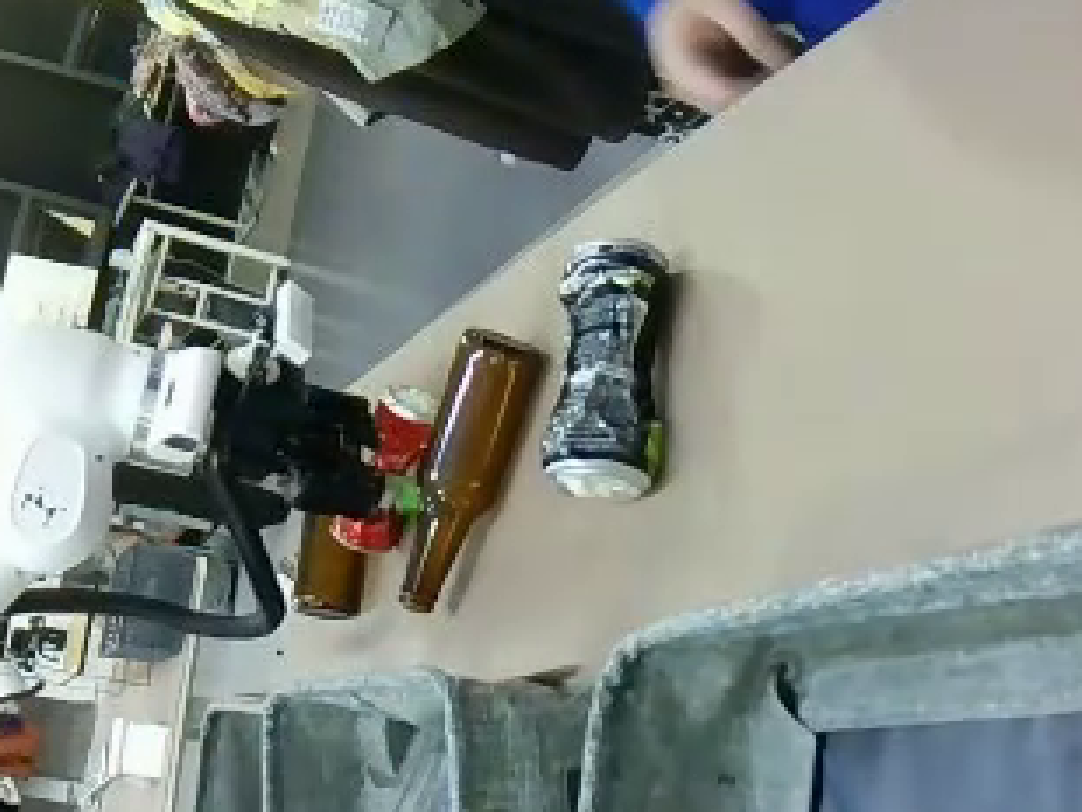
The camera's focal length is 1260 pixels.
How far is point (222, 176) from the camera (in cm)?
513.7
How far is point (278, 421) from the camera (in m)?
0.877
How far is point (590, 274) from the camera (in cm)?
65.6
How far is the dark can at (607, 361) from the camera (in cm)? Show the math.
True span ≈ 13.5 cm
Endpoints: (602, 499), (612, 244)
Apparent span = √((612 - 602)² + (499 - 244)²) = 255 px
Distance = focal length · true span / apparent span = 1260 · 13.5 / 255 = 66.7 cm
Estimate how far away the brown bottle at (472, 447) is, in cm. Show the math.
True span ≈ 19.4 cm
Endpoints: (426, 610), (504, 337)
Apparent span = √((504 - 426)² + (610 - 337)²) = 284 px
Distance = focal length · true span / apparent span = 1260 · 19.4 / 284 = 86.1 cm
